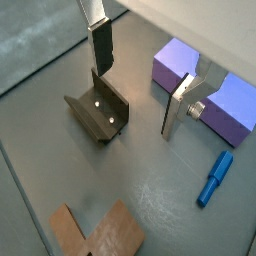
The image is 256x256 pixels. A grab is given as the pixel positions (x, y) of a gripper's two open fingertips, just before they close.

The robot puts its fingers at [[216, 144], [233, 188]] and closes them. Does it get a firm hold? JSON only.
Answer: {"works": false, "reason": "blocked"}

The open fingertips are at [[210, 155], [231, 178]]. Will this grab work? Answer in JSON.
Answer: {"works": true}

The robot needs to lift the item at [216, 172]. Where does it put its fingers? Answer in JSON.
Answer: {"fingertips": [[203, 169], [224, 190]]}

